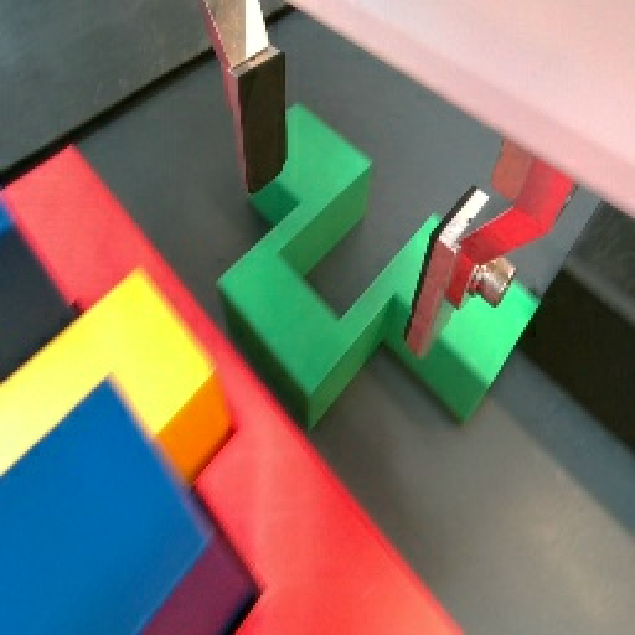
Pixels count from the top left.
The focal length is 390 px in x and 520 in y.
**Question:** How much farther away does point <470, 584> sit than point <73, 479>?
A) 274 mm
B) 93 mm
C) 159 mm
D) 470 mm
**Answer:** B

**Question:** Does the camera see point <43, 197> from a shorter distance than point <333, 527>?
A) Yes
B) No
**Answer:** B

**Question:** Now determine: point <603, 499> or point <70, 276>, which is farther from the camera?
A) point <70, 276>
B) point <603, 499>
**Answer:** B

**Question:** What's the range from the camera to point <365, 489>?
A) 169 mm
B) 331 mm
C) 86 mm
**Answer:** A

